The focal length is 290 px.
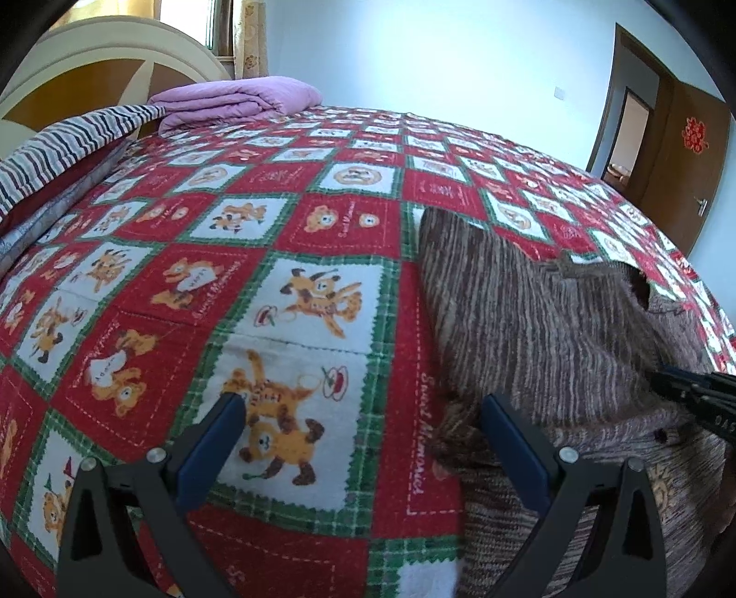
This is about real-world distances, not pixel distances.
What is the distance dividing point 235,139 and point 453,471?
1.977 ft

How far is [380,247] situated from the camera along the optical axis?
21.1cm

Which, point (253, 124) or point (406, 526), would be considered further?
point (253, 124)

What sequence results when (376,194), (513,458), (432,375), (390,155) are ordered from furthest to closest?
(390,155) > (376,194) > (432,375) > (513,458)

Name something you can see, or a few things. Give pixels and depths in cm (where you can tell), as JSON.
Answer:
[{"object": "cream headboard", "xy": [106, 50]}, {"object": "folded purple blanket", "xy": [235, 99], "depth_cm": 60.2}, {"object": "brown door", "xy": [683, 152]}]

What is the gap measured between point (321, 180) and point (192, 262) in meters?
0.168

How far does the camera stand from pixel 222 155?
1.197 feet

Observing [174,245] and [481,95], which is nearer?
[174,245]

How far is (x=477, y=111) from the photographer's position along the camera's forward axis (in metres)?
1.545

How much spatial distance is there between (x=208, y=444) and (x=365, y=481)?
0.198 feet

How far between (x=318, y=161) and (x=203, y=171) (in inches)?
6.40

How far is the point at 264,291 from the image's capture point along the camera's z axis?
0.540 ft

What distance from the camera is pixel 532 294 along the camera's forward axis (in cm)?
17.1

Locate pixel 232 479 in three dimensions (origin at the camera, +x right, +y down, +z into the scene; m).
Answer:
(-0.053, 0.070, 0.085)

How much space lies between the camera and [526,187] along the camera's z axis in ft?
1.380

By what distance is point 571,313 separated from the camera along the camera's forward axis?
178 millimetres

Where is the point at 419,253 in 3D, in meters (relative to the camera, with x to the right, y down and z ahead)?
(0.036, -0.032, 0.196)

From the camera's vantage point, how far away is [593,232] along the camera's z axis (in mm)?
326
